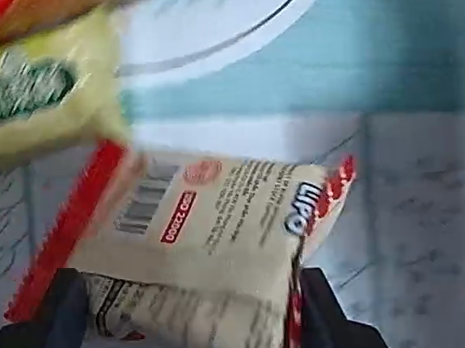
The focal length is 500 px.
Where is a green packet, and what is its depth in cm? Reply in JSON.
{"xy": [33, 95], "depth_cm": 15.2}
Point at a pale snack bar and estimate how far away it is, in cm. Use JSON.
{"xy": [186, 249], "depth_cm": 12.4}
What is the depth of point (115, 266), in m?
0.128
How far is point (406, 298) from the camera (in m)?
0.182
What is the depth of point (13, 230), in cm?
17.2
